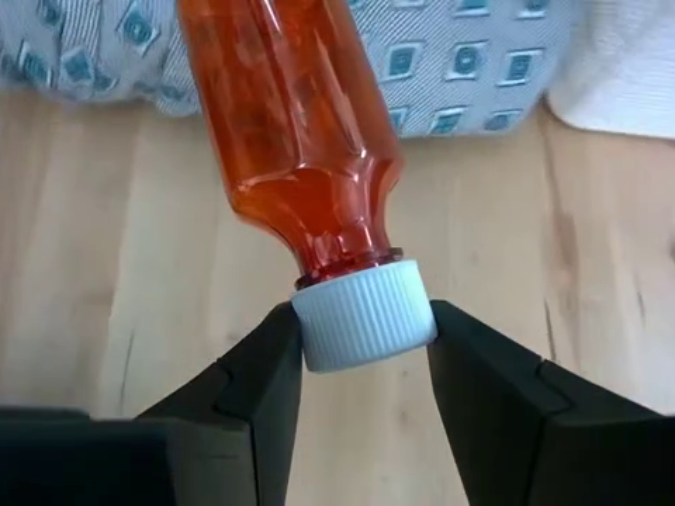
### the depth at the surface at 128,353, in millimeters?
Looks like 217mm.

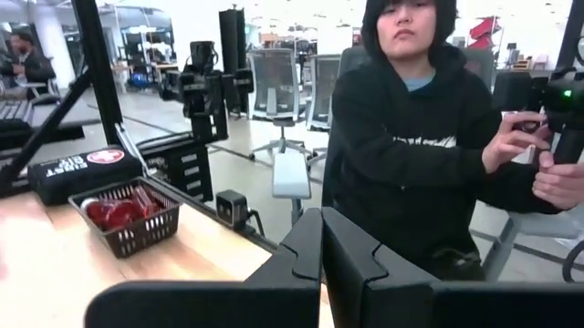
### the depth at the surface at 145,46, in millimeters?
Looks like 4345mm.

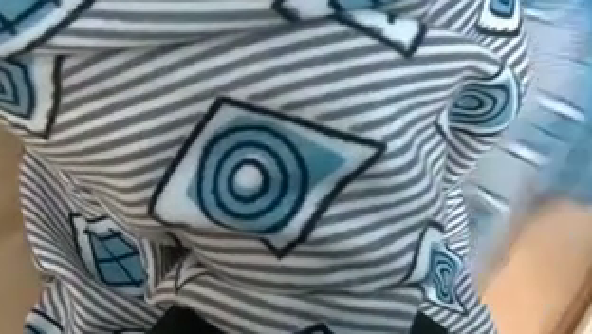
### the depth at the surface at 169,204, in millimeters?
Looks like 60mm.

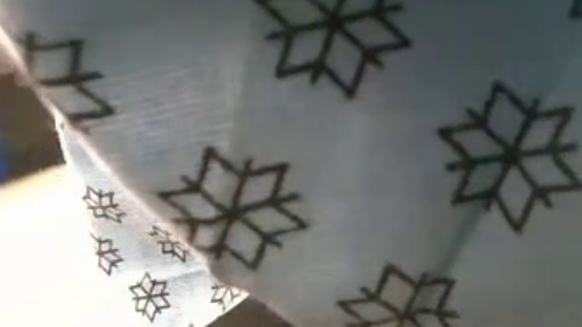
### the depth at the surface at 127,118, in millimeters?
Looks like 57mm.

